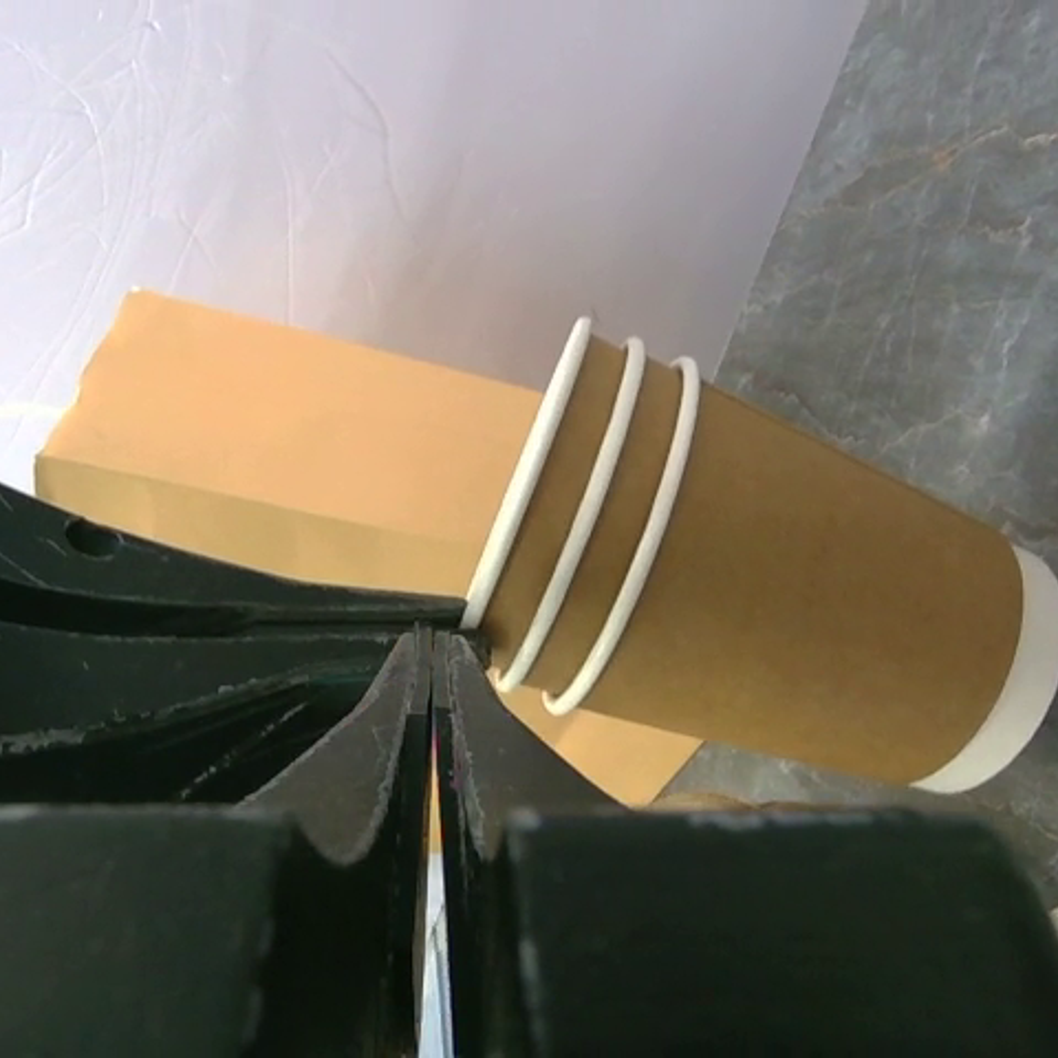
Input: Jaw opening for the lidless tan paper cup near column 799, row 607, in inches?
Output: 2.6 inches.
